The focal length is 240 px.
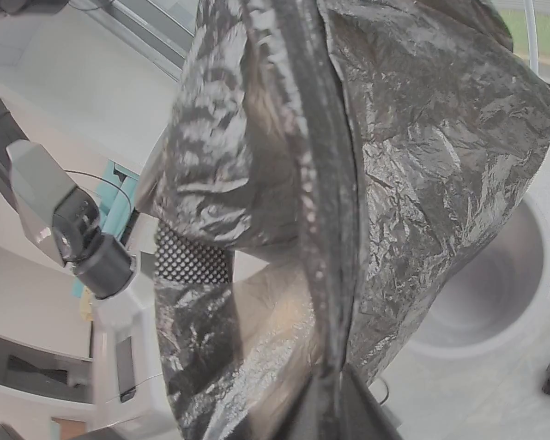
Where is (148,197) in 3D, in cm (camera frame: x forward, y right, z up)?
(42.5, -23.2, 4.1)

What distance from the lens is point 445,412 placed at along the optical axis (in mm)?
281

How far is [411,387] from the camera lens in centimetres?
34.9

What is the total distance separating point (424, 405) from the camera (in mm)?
316

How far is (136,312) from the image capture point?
319 mm

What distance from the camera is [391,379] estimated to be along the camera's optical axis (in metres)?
0.39

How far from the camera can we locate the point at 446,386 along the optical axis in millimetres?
304

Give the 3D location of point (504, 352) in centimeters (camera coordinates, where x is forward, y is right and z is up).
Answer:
(25.4, 38.4, -22.8)

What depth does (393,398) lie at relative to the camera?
0.36 meters

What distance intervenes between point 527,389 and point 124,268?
0.69m

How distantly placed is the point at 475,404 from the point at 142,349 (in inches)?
21.31

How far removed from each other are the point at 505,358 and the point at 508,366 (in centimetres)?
1.7

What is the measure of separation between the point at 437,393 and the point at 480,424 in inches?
4.04

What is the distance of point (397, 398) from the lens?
1.178ft

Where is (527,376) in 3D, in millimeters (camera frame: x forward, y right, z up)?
(206, 406, -261)

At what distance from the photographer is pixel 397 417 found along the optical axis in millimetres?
339
